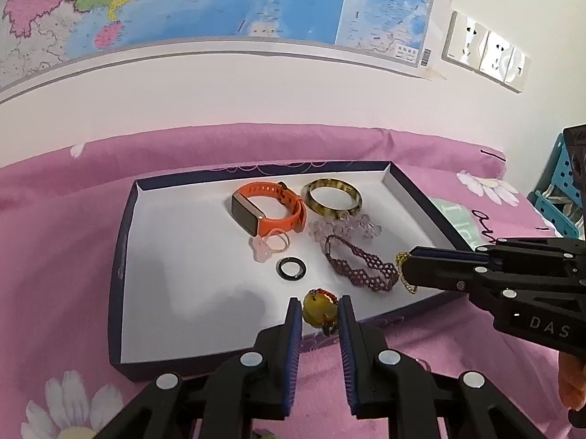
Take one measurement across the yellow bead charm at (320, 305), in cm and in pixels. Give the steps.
True size ~ 1.9 cm
Endpoints: (320, 288), (320, 329)
Size in pixels = 329 - 288 = 41 px
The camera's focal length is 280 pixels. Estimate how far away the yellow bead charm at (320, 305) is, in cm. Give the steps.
Depth = focal length * true size / size in pixels = 280 * 1.9 / 41 = 13.0 cm
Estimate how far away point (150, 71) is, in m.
0.235
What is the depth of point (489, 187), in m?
0.422
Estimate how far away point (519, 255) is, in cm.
14.0
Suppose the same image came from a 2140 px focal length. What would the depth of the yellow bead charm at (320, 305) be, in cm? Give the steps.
Depth = focal length * true size / size in pixels = 2140 * 1.9 / 41 = 99.2 cm
